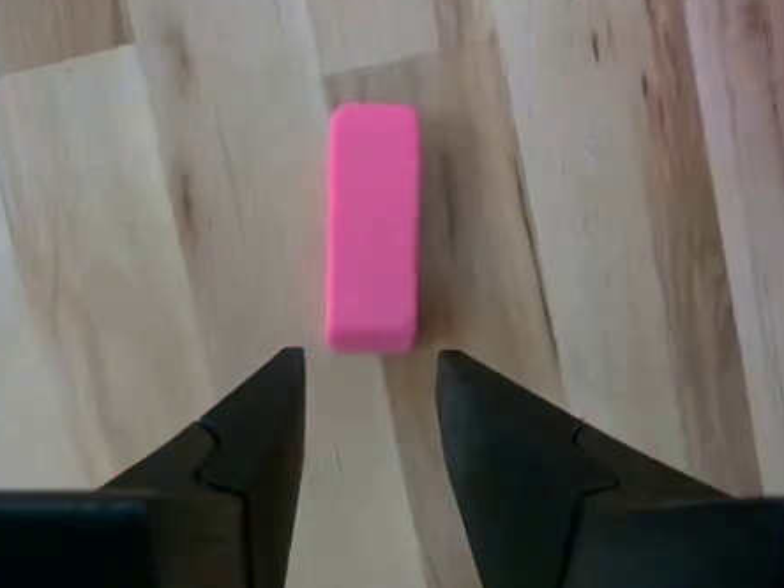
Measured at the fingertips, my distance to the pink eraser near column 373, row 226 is 3.9 centimeters.
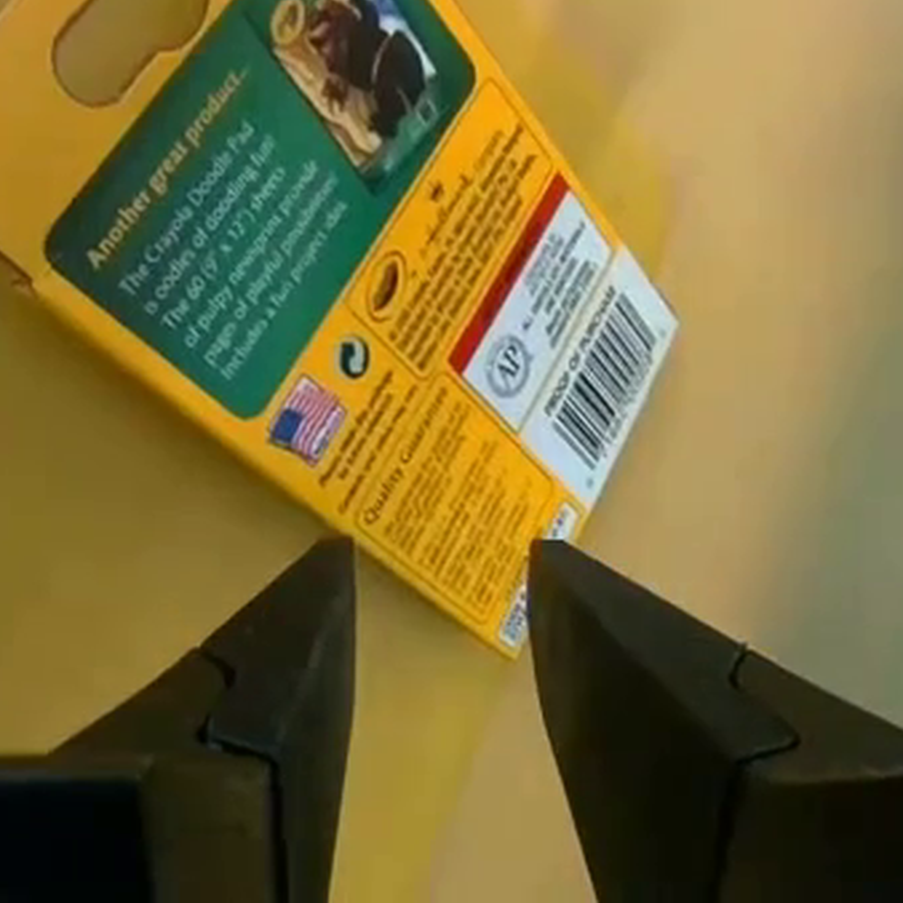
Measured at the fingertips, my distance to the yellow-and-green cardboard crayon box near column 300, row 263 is 4.6 centimeters.
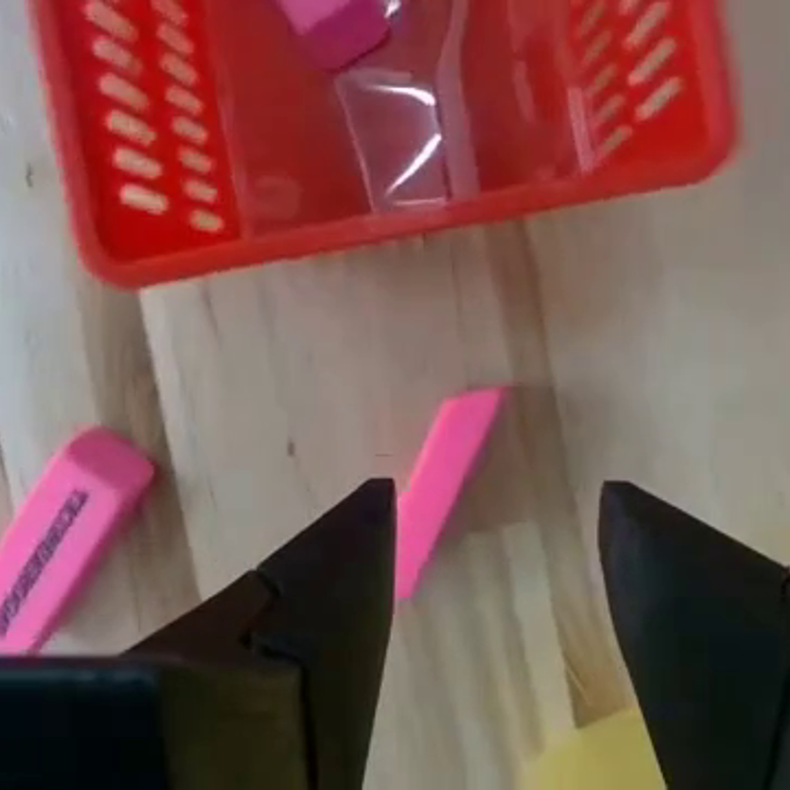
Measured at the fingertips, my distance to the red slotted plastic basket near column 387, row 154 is 10.5 centimeters.
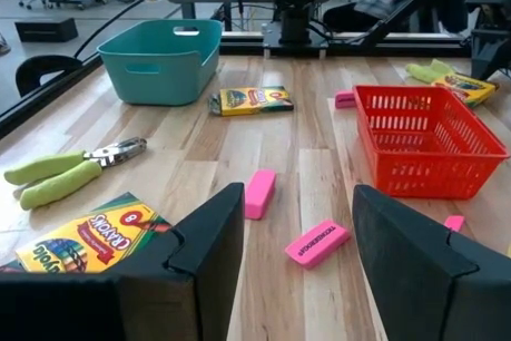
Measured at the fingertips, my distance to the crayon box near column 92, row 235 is 24.1 centimeters.
